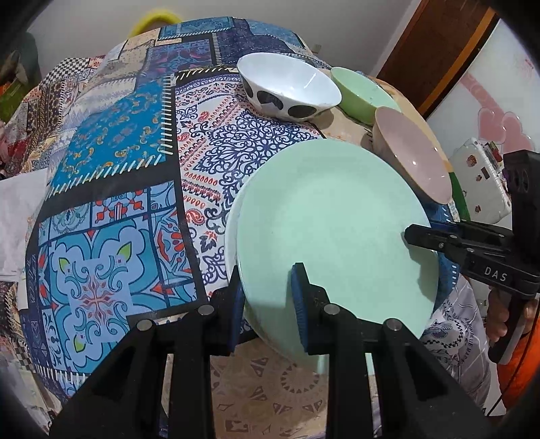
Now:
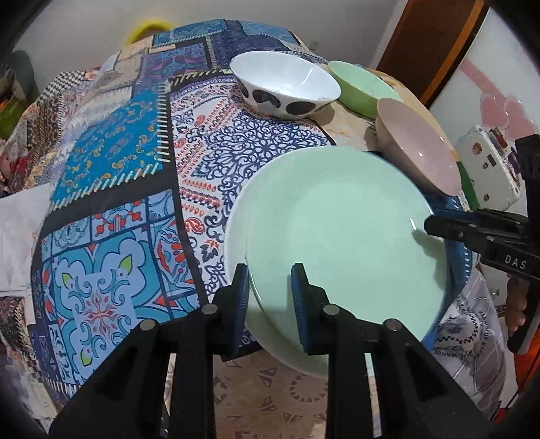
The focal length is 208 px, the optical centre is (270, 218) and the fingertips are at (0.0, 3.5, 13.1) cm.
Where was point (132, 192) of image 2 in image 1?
[134, 182]
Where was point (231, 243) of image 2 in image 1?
[231, 235]
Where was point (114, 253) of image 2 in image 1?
[114, 240]
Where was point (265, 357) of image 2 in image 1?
[258, 346]
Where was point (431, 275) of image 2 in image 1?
[415, 280]
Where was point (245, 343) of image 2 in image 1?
[239, 332]
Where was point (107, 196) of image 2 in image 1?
[109, 183]
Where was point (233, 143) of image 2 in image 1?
[236, 141]
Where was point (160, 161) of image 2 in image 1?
[163, 153]
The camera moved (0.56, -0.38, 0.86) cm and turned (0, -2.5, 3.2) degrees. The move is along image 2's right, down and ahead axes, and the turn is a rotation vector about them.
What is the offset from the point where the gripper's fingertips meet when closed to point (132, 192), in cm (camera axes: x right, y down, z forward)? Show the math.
Match in image 1: (134, 182)
Lens distortion: noticeable, but triangulation still works here
Corrected for the turn = (134, 182) rotated by (0, 2.5, -3.2) degrees = (145, 190)
Disparity in x = 145 - 132 = 13 px
Pixels from centre = 145 - 270 = -125 px
Depth = (focal length · move right - pixels from centre · move ahead) / disparity = (208 · 0.56 - (-125) · 0.86) / 13 = (116.48 - (-107.5)) / 13 = 223.98 / 13 = 17.2 cm
Right of the camera ≈ -13.7 cm
Down from the camera ≈ -2.5 cm
Offset = (right, down, depth) - fingertips = (-13.7, -2.5, 17.2) - (0.0, 3.5, 13.1) = (-13.7, -6.0, 4.1) cm
Between the fingers? no
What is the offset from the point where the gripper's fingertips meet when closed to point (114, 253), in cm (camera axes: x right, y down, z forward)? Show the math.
Match in image 1: (114, 240)
Lens distortion: too large to triangulate
Depth ≈ 14.1 cm
Right of the camera ≈ -13.6 cm
Down from the camera ≈ 3.1 cm
Offset = (right, down, depth) - fingertips = (-13.6, 3.1, 14.1) - (0.0, 3.5, 13.1) = (-13.6, -0.4, 1.0) cm
Between the fingers? no
